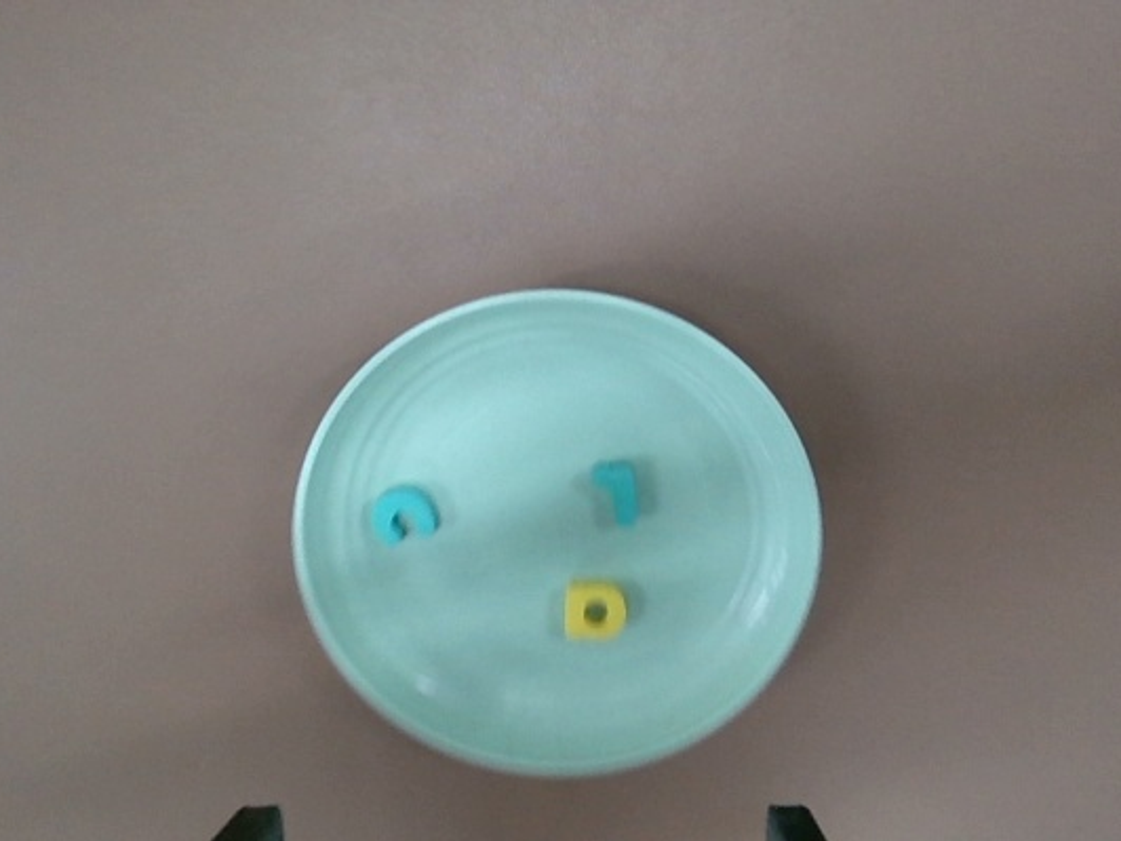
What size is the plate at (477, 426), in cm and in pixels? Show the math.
Physical span: about 19.4 cm
Opposite edges: (293, 533), (820, 533)
Apparent span = 820 - 293 = 527 px
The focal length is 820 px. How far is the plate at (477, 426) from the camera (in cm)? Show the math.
Depth = focal length * physical span / apparent span = 820 * 19.4 / 527 = 30.2 cm
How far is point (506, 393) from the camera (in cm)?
30.3
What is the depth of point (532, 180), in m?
0.28
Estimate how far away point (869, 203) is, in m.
0.29
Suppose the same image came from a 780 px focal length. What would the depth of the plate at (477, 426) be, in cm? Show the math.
Depth = focal length * physical span / apparent span = 780 * 19.4 / 527 = 28.7 cm
